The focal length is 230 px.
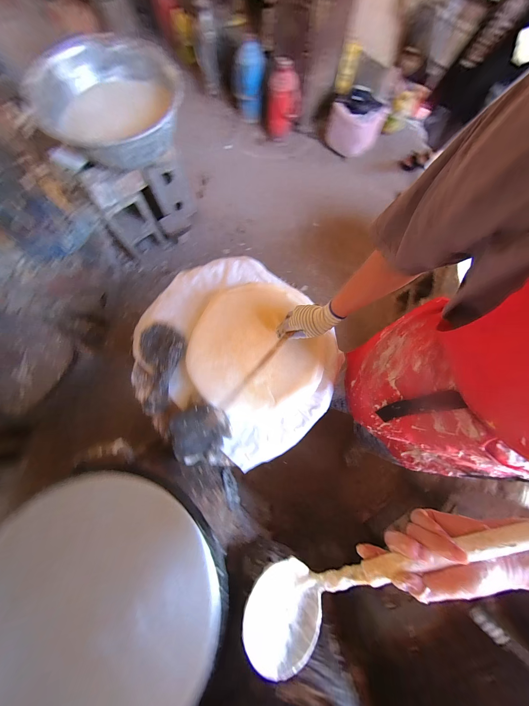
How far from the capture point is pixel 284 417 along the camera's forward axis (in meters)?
0.625

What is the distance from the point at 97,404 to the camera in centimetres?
124.9

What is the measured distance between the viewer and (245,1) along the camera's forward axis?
1210mm

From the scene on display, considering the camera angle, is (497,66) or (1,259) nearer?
(1,259)

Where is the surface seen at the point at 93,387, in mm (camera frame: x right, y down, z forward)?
(-906, 184, 1222)

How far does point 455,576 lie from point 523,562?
0.068 m

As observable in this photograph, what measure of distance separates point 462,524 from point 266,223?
5.320 ft

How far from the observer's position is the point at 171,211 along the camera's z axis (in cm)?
129.9

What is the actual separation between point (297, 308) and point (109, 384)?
3.872 ft

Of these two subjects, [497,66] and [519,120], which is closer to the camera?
[519,120]

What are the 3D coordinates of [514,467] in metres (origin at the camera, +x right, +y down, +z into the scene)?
(0.352, 0.161, 0.325)

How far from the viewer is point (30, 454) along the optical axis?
108.5cm

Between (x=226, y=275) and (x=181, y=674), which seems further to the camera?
(x=226, y=275)

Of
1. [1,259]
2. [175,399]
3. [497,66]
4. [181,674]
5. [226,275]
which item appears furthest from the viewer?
[497,66]

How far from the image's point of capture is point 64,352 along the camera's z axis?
109.4 centimetres

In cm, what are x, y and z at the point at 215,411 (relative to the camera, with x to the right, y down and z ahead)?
(-12.4, 14.9, 58.7)

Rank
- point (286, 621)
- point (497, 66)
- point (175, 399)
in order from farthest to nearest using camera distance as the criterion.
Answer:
point (497, 66) > point (175, 399) > point (286, 621)

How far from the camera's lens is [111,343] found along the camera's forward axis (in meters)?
1.258

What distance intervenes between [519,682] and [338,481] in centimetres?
74.3

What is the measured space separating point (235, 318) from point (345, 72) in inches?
79.07

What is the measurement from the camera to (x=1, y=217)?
2.455 ft

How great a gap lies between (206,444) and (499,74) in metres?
2.002

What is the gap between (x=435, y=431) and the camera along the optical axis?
0.402 metres
